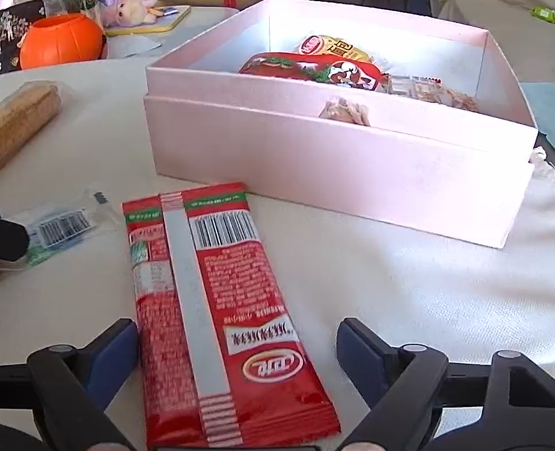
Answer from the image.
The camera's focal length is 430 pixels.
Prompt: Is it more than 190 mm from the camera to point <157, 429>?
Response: no

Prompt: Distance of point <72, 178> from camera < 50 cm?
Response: yes

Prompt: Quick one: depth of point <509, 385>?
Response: approx. 7.9 cm

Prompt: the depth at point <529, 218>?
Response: approx. 21.8 cm

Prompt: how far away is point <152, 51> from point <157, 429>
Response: approx. 82.3 cm

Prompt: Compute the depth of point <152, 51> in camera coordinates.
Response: approx. 80.3 cm

